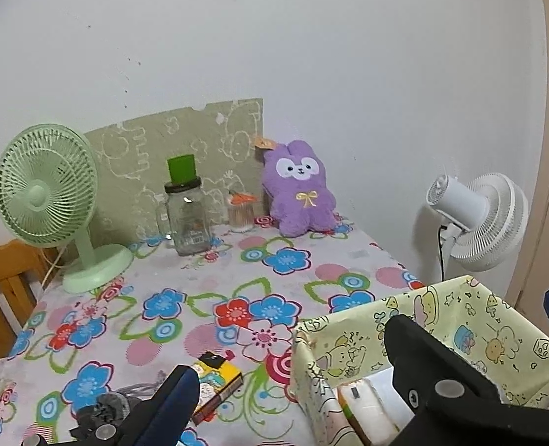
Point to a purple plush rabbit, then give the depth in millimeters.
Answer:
[300,190], 609 millimeters

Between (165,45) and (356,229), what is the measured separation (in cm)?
59.0

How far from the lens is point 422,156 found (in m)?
0.787

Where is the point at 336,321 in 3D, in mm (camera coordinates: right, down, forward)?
(49, 78, 229)

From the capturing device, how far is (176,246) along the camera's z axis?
1.899ft

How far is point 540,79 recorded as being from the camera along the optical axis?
742 millimetres

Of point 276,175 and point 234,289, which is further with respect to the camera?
point 276,175

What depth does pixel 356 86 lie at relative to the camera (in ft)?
2.236

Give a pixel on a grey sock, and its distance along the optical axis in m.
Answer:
(108, 407), 0.206 m

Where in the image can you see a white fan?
(488,220)

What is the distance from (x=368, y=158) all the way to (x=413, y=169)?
15.5cm

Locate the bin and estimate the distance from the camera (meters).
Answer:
(502, 323), 0.206 meters

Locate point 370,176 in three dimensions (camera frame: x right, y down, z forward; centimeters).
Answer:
(25.0, -12.9, 77.6)

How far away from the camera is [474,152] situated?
2.677ft

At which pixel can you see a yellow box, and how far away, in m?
[216,383], 0.261 m

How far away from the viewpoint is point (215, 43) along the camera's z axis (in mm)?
581

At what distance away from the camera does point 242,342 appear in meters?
0.345

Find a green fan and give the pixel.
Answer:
[49, 195]

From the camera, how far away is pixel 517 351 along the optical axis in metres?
0.185

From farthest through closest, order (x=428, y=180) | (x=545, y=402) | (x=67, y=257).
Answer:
1. (x=428, y=180)
2. (x=67, y=257)
3. (x=545, y=402)

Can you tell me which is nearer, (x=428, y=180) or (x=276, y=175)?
(x=276, y=175)

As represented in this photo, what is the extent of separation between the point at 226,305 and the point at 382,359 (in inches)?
9.43
